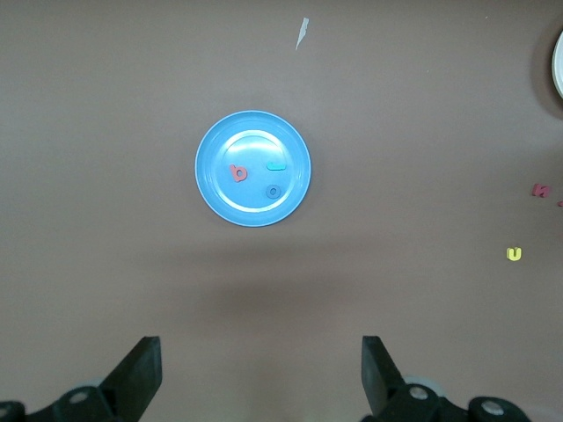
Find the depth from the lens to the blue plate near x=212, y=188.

Maybe 0.593 metres.

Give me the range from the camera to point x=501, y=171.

Roughly 0.623 metres from the viewpoint.

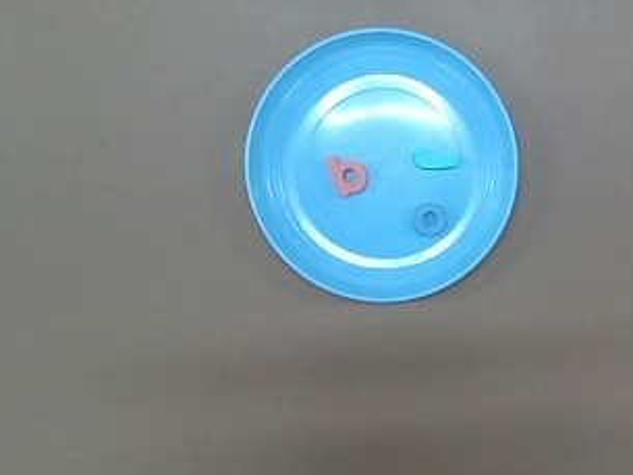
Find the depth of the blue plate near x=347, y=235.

Maybe 0.609 metres.

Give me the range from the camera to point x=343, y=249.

Roughly 0.610 metres from the viewpoint.

